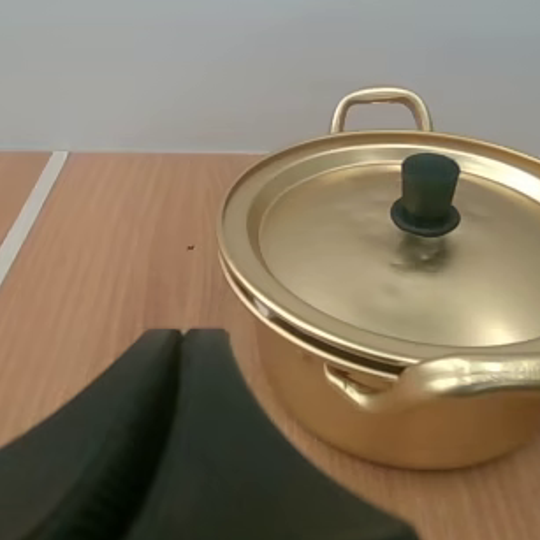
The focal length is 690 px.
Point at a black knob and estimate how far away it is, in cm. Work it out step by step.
Pixel: (424, 213)
Endpoints: (425, 153), (425, 236)
Size in pixels = 236 − 153 = 83 px
True size ≈ 3.3 cm
Depth = focal length × true size ÷ size in pixels = 690 × 3.3 ÷ 83 = 27.4 cm
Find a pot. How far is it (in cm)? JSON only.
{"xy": [435, 284], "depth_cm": 24.6}
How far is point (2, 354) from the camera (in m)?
0.318
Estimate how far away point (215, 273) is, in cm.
37.4
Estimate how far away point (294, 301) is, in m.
0.242
